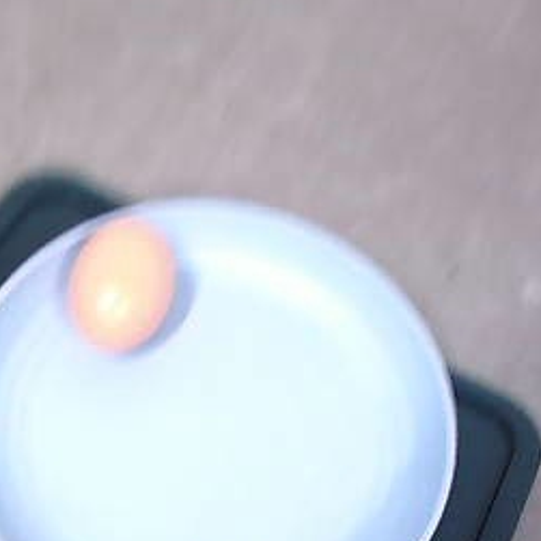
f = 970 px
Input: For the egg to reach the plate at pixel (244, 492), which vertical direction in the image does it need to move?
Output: down
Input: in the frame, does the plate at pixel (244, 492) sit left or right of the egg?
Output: right
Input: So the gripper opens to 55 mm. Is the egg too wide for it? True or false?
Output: false
